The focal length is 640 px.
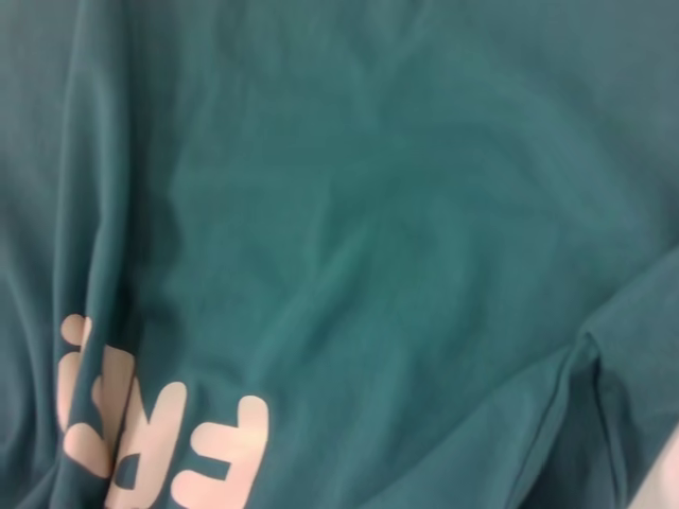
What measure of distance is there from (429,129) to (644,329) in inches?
4.18

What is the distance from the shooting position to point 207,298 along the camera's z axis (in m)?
0.265

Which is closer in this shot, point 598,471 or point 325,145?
point 598,471

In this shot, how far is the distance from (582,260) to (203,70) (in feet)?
0.605

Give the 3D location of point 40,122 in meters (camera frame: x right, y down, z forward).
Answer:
(-0.151, -0.066, 0.321)

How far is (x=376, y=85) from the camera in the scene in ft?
0.868

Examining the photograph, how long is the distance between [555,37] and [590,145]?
0.152 feet

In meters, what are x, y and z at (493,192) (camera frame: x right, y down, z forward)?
(0.055, -0.024, 0.238)

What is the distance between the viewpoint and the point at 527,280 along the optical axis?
22.5cm

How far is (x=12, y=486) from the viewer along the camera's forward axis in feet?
0.889

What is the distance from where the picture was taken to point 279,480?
0.234 metres

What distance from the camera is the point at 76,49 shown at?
0.292 m

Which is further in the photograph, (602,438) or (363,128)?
(363,128)

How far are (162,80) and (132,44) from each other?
0.87 inches

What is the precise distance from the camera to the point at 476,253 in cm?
23.4

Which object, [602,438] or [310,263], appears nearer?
[602,438]

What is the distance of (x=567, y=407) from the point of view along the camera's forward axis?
20.7cm

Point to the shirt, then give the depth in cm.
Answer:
(371, 212), 25.1 cm
